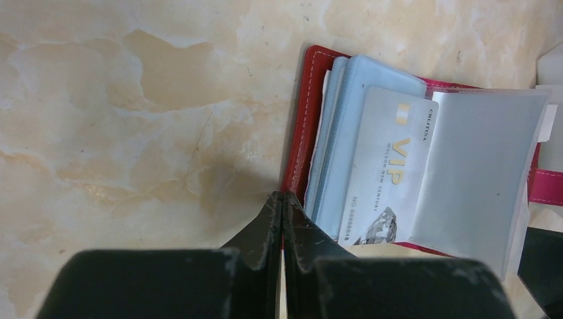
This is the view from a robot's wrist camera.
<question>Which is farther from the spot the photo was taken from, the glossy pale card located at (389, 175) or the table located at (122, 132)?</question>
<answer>the glossy pale card</answer>
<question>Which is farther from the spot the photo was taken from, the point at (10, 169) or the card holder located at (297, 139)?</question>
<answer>the card holder located at (297, 139)</answer>
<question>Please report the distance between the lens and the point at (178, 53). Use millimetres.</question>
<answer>about 118 millimetres</answer>
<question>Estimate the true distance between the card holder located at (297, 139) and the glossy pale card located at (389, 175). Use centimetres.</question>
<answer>about 5.6 centimetres</answer>
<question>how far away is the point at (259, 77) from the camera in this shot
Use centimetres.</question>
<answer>about 13.6 centimetres</answer>
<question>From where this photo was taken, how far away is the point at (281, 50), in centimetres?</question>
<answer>about 13.7 centimetres</answer>
